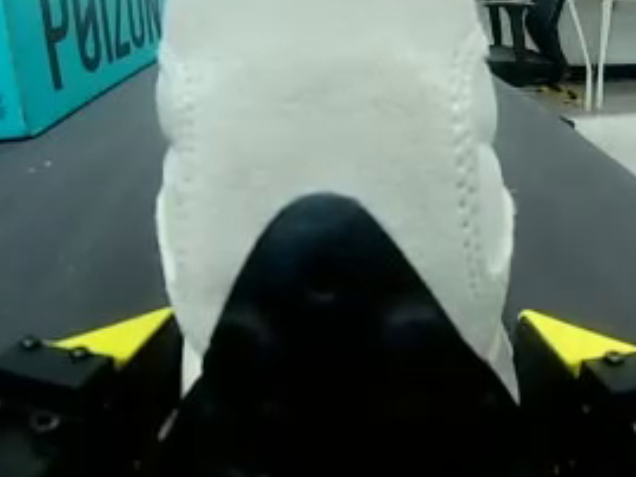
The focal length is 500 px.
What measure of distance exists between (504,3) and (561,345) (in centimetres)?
218.4

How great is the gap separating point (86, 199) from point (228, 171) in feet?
0.678

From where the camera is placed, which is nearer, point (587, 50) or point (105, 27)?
point (105, 27)

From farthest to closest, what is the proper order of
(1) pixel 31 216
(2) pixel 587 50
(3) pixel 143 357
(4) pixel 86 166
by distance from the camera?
1. (2) pixel 587 50
2. (4) pixel 86 166
3. (1) pixel 31 216
4. (3) pixel 143 357

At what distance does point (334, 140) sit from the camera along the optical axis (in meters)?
0.069

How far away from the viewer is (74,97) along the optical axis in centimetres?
41.8

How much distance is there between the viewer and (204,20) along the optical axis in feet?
0.207

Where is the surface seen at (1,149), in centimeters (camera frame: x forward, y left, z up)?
(33.8, 25.5, 5.9)

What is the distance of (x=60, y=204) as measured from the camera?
0.243m

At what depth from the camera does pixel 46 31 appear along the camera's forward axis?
0.360 meters

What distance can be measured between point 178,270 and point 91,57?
46.5 cm

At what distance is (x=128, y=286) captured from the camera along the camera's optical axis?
0.582 feet

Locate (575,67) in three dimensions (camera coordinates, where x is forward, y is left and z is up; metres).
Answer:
(2.791, -1.683, 1.061)

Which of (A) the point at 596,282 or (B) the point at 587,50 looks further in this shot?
(B) the point at 587,50

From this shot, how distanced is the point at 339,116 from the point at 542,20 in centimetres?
230.4

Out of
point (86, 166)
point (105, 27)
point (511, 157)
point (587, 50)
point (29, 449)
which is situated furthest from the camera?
point (587, 50)

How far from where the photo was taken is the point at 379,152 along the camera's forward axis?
69 mm

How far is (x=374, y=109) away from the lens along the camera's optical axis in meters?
0.067

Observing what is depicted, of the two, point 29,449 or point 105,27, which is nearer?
point 29,449

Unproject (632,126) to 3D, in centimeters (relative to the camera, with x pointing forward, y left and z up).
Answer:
(231.5, -174.1, 55.5)

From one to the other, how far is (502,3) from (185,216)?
2187 mm

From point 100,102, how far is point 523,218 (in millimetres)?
408

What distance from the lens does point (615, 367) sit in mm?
72
